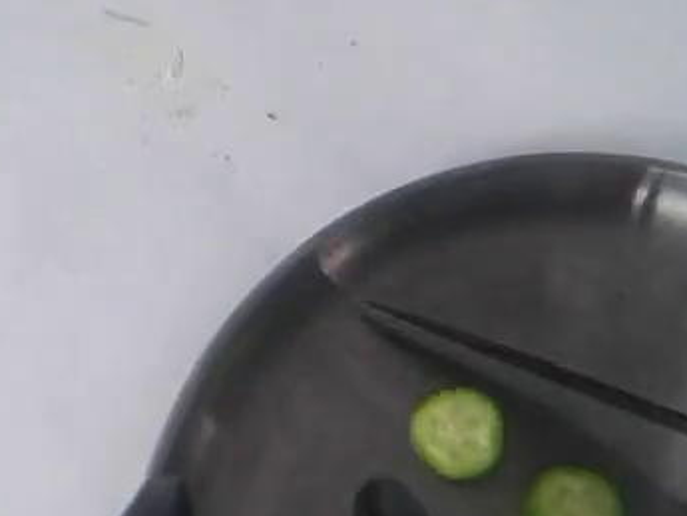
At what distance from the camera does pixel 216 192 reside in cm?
29.0

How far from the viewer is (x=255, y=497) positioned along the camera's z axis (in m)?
0.252

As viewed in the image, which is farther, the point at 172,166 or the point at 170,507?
the point at 172,166

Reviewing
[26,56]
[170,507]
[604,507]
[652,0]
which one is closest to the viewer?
[170,507]

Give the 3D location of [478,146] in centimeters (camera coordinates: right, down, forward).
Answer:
(4.2, -3.5, 31.1)

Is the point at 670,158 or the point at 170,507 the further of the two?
the point at 670,158

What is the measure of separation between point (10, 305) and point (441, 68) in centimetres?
15.5

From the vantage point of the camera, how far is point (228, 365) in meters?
0.260

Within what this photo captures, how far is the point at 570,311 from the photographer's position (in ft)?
0.936

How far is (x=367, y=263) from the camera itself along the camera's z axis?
277mm

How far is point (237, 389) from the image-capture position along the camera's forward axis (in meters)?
0.260

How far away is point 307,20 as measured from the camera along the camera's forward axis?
0.323 metres

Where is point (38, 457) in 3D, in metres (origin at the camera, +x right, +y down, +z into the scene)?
(-0.079, 0.052, 0.249)

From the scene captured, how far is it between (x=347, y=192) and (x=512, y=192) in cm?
4.8

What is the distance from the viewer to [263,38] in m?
0.317

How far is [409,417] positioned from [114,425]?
0.079 m

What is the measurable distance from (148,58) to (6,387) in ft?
0.374

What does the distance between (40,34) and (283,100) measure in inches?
3.13

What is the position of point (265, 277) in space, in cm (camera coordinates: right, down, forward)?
(-2.1, 0.5, 26.9)

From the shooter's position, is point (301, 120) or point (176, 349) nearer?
point (176, 349)

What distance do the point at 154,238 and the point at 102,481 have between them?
72 mm

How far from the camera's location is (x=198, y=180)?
0.291 metres

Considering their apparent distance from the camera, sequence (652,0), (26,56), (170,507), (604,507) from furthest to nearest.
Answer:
(652,0)
(26,56)
(604,507)
(170,507)
